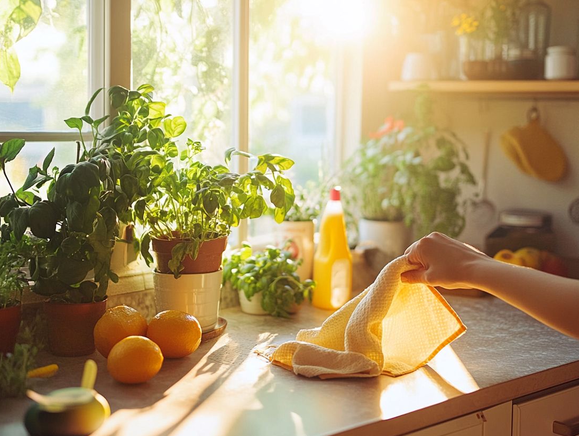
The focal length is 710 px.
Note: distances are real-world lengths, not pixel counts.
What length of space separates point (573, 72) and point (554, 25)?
0.23 meters

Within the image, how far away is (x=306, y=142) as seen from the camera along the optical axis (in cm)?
217

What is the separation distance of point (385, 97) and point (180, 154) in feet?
3.10

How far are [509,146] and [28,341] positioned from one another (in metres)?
1.51

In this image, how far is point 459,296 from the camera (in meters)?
1.90

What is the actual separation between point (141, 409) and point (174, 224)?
1.62 feet

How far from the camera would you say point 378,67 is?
2.24m

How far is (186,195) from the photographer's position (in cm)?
139

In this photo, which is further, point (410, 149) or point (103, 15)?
point (410, 149)

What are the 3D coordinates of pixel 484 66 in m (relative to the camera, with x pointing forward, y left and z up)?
(2.05, -0.57, 0.44)

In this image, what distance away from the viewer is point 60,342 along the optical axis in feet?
4.33

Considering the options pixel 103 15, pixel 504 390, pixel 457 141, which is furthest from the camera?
pixel 457 141

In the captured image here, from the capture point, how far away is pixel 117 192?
4.24ft

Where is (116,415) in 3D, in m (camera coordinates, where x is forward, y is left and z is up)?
(1.06, 0.26, -0.29)

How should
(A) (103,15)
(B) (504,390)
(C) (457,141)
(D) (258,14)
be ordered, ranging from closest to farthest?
1. (B) (504,390)
2. (A) (103,15)
3. (D) (258,14)
4. (C) (457,141)

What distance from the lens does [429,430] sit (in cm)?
112

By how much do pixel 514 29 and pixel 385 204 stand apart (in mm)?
646

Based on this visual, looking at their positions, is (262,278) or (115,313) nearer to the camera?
(115,313)

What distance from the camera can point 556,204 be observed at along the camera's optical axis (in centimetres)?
220

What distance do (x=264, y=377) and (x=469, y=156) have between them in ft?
4.29

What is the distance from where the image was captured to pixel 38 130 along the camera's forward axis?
144cm

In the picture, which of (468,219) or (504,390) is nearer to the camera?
(504,390)

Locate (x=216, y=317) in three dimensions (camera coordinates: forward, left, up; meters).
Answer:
(1.49, 0.15, -0.21)
